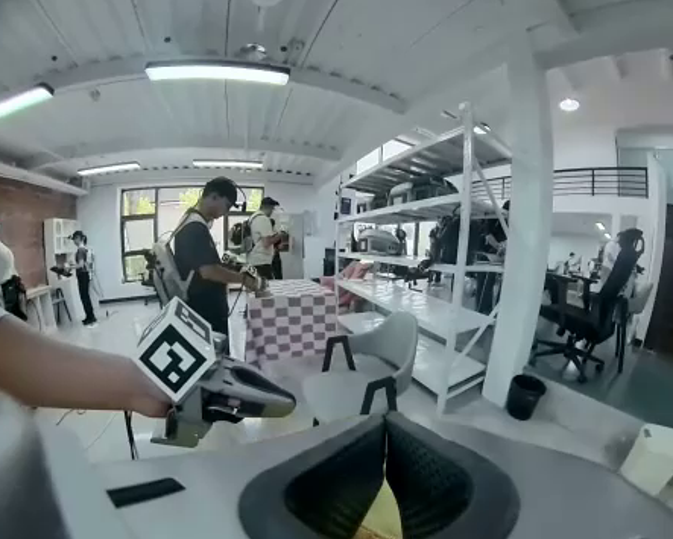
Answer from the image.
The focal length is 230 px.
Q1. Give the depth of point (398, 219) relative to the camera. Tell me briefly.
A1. Approximately 230 cm.

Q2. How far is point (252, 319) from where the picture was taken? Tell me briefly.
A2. Looks like 152 cm.

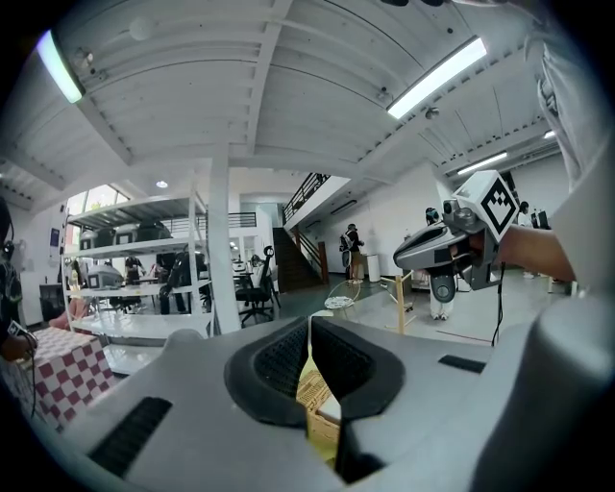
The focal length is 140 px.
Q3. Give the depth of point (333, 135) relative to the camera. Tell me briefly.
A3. Approximately 182 cm.

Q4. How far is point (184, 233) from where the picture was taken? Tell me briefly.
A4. Looks like 500 cm.

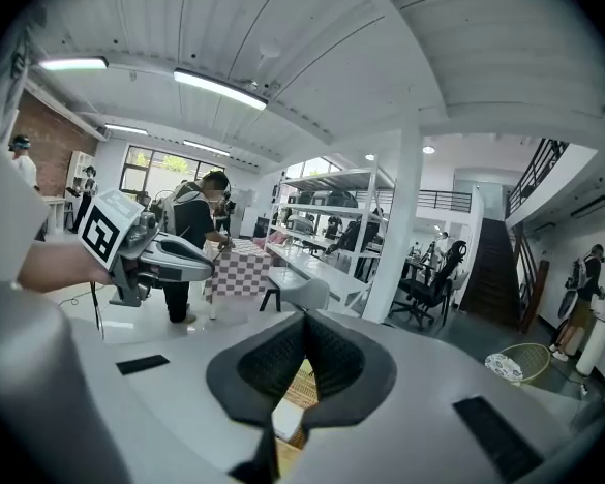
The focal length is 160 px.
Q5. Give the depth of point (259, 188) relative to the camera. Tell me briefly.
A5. Approximately 531 cm.

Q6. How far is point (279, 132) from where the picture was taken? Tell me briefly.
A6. Looks like 270 cm.

